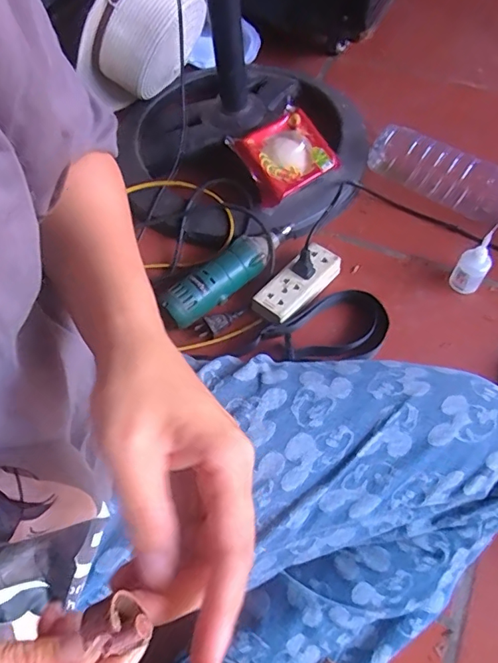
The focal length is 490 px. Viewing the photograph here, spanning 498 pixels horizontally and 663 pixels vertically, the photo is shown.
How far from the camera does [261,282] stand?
0.627 metres

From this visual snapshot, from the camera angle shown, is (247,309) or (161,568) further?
(247,309)

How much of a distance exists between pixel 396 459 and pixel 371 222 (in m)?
0.437

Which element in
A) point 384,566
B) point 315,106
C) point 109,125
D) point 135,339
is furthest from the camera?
point 315,106

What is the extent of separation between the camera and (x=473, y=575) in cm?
46.1

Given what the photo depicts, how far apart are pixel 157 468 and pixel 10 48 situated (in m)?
0.175

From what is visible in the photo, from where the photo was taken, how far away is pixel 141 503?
0.647 feet

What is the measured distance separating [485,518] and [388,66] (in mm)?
818

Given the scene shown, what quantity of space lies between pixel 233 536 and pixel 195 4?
0.785 metres

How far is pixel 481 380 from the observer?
42.3 centimetres

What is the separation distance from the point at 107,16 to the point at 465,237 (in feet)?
1.875

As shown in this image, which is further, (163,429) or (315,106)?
(315,106)

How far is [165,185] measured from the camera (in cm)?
68.4

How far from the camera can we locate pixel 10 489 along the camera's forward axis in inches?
9.68

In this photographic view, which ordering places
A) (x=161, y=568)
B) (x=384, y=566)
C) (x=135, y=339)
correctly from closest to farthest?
(x=161, y=568) < (x=135, y=339) < (x=384, y=566)

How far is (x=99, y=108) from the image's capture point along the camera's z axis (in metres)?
0.340

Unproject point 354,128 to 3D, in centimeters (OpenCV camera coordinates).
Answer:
(15.9, -30.5, 73.9)

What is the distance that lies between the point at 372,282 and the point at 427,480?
33.2 centimetres

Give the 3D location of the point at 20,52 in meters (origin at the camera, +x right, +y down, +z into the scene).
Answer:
(-0.090, -0.110, 0.194)

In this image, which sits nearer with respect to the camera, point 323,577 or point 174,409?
point 174,409

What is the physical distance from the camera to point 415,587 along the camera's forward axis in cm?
39.1

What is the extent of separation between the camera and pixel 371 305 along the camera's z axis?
23.72 inches

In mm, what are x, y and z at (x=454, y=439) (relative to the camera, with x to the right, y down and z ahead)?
(157, 83, 377)
